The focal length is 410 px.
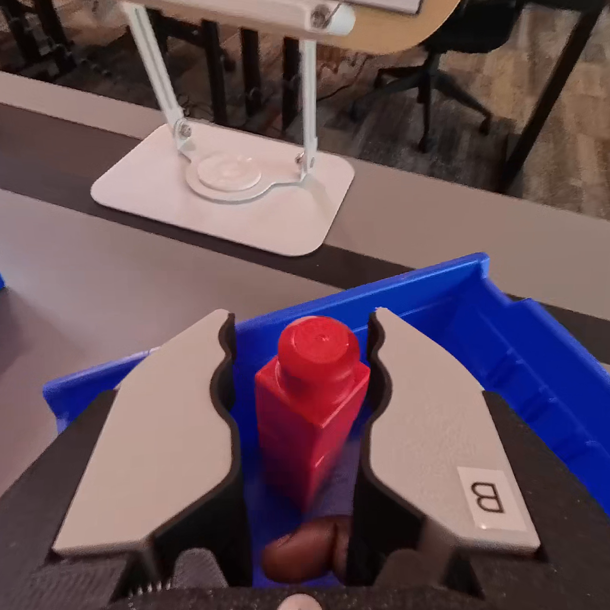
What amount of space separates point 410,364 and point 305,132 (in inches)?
12.56

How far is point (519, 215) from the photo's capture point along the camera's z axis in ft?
1.361

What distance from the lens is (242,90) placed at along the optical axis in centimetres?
217.4

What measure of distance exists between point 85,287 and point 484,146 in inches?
80.95

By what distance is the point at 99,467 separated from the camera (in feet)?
0.234

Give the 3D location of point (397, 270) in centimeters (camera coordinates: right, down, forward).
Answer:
(8.1, -2.7, 35.3)

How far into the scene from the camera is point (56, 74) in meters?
2.167

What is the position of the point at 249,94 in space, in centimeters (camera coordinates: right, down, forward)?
(-24.3, -93.1, 193.1)

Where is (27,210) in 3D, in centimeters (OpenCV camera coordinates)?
(-24.6, -8.1, 37.4)

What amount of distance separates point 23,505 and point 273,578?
12.3cm

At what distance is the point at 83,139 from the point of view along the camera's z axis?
459 millimetres

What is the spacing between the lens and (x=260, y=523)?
212mm

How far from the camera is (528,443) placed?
77mm

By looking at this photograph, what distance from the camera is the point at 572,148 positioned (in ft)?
6.521

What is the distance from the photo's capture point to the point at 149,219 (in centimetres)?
37.7
